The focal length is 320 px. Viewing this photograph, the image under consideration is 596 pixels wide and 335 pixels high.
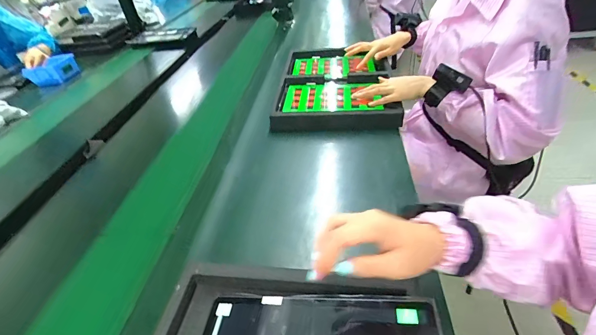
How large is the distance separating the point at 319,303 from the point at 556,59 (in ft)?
1.797

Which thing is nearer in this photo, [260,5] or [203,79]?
[260,5]

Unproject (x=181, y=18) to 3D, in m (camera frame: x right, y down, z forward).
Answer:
(-0.759, -0.971, 2.108)

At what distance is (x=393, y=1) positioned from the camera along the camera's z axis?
1532 millimetres

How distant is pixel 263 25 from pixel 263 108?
682 mm

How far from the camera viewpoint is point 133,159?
4.267ft

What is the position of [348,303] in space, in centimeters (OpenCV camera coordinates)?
(5.7, 15.3, 36.3)

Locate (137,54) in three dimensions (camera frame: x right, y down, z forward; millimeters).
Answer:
(-616, -435, 1241)

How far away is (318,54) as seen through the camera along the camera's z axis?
0.961m

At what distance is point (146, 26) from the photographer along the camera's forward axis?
153.1cm

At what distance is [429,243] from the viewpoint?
0.985ft

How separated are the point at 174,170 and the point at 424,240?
132.1cm

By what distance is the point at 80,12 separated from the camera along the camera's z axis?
169.0cm

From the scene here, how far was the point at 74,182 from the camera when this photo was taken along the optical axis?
1.167 metres

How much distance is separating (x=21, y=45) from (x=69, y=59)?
1.227ft

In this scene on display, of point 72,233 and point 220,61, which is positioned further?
point 220,61

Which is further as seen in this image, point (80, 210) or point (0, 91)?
point (80, 210)

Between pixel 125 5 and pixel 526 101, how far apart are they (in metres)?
1.424

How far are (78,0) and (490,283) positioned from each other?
207.1cm

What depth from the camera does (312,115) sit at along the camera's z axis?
70.3 cm

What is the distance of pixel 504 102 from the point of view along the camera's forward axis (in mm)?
574

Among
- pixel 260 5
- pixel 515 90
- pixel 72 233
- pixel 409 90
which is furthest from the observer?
pixel 260 5

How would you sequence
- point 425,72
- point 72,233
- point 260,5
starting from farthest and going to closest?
point 260,5 → point 72,233 → point 425,72
